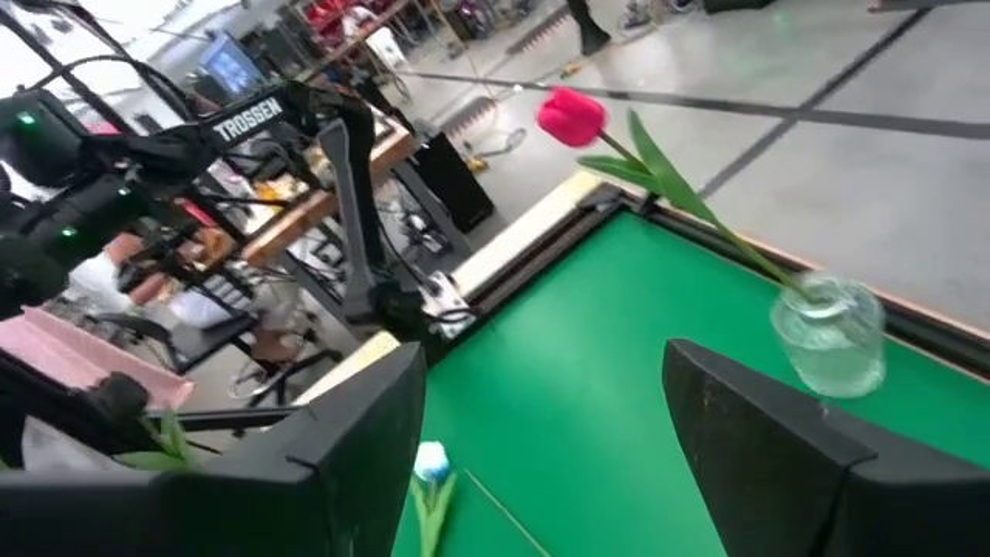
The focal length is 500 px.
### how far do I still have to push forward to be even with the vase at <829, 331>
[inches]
9.7 inches

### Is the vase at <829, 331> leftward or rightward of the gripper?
Right

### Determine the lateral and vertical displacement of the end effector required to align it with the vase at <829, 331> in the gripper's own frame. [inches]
Right by 9.7 inches, down by 4.6 inches

